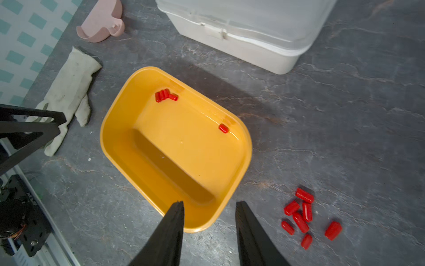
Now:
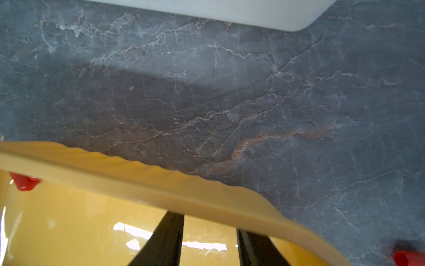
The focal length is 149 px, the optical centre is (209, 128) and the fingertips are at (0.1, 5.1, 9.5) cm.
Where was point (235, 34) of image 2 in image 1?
[253, 69]
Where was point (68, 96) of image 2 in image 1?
[182, 74]
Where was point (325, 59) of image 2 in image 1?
[290, 90]
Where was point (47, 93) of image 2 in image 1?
[175, 71]
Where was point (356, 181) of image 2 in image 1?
[288, 148]
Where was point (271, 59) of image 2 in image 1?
[265, 83]
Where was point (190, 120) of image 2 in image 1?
[223, 97]
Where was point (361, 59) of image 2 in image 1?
[308, 95]
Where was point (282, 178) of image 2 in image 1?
[253, 134]
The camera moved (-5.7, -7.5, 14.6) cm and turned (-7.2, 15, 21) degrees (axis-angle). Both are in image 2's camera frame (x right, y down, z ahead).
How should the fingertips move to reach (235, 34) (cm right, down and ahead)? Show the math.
Same point in image 1: (253, 69)
Lens distortion: small
With the camera's turn undone = (253, 69) rotated by (7.2, -15, -21) degrees = (187, 43)
Disparity in x = 187 - 235 = -48 px
Pixels from centre = 187 - 209 = -22 px
Depth = (focal length * move right - pixels from centre * move ahead) / disparity = (149 * (-5.7) - (-22) * 14.6) / (-48) = (-849.3 - (-321.2)) / (-48) = -528.1 / (-48) = 11.0 cm
Right of the camera ≈ 1.9 cm
Down from the camera ≈ -6.5 cm
Offset = (right, down, depth) - fingertips = (1.9, -6.5, 11.0) - (0.1, 5.1, 9.5) = (1.8, -11.6, 1.5) cm
Between the fingers? no
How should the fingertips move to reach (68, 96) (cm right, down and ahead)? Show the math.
Same point in image 1: (182, 74)
Lens distortion: small, but non-square pixels can throw off triangulation
Depth ≈ 12.4 cm
Right of the camera ≈ -11.7 cm
Down from the camera ≈ -2.5 cm
Offset = (right, down, depth) - fingertips = (-11.7, -2.5, 12.4) - (0.1, 5.1, 9.5) = (-11.8, -7.6, 2.9) cm
Between the fingers? no
